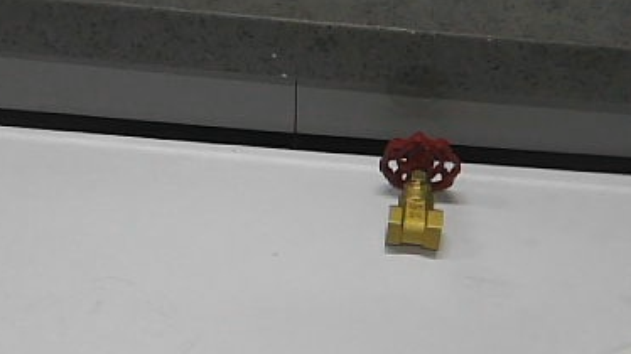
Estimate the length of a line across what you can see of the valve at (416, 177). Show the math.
Actual size ≈ 7.1 cm
Endpoints: (399, 242), (428, 137)
Apparent size = sqrt((428 - 399)^2 + (242 - 137)^2) = 109 px
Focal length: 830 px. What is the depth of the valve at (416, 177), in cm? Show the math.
Distance = focal length * actual size / apparent size = 830 * 7.1 / 109 = 54.1 cm
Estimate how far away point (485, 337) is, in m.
0.463
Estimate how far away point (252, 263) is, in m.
0.498
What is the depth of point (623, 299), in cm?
49.3
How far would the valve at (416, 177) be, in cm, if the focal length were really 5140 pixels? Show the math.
Distance = focal length * actual size / apparent size = 5140 * 7.1 / 109 = 334.8 cm
